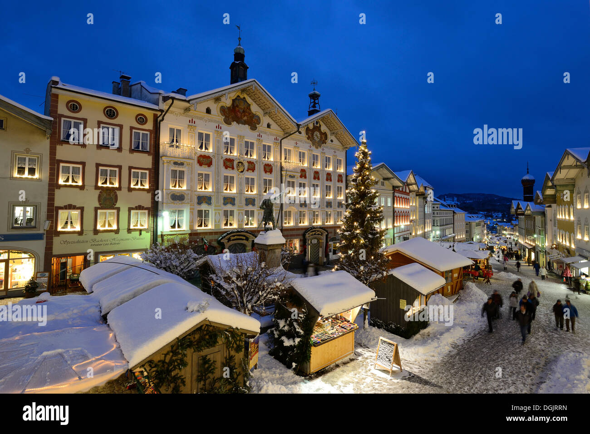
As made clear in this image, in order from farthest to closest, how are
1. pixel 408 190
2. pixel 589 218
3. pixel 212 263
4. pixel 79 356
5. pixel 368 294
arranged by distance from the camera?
pixel 408 190 > pixel 589 218 > pixel 212 263 > pixel 368 294 > pixel 79 356

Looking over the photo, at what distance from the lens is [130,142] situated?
845 inches

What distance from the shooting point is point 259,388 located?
8195 mm

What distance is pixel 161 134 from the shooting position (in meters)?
22.5

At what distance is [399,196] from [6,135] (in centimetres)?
4375

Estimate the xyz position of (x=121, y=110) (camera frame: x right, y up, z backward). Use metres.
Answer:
(-12.94, 7.95, -21.14)

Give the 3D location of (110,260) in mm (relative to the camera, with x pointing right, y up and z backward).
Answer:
(-7876, -1865, -12141)

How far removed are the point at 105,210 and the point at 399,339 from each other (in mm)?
20802

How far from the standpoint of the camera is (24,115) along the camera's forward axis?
56.5ft

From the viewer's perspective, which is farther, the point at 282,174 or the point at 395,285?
the point at 282,174

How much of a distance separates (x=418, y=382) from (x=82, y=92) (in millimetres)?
25001

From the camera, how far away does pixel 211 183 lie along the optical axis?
81.3 feet

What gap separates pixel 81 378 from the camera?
4.62 metres

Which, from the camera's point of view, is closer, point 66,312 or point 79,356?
point 79,356

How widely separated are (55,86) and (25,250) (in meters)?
10.7

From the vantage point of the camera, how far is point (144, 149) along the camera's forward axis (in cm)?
2206

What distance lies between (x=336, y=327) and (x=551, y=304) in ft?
52.1

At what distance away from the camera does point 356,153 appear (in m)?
18.7

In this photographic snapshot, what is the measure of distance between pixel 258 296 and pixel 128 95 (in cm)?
2568

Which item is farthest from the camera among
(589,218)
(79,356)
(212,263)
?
(589,218)

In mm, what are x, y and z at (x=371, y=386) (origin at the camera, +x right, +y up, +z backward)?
(2377, -5231, -8766)

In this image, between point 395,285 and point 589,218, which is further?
point 589,218

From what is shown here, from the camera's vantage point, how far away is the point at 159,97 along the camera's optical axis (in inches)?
896
